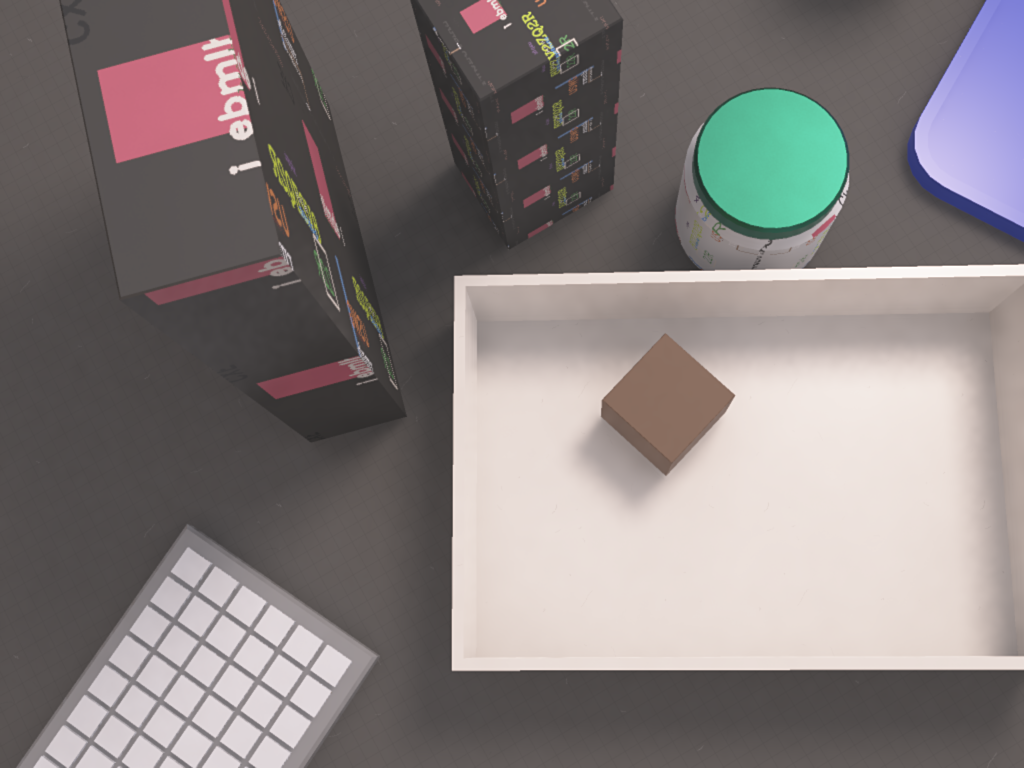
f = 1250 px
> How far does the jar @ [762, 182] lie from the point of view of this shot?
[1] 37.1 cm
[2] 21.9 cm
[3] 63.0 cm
3
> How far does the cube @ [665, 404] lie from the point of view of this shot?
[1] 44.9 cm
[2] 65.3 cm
2
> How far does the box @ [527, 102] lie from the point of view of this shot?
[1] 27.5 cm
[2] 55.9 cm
2
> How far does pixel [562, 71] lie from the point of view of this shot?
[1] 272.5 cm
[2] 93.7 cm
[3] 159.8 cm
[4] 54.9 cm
4
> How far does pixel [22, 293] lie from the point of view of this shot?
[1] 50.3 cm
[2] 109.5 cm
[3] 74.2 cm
3
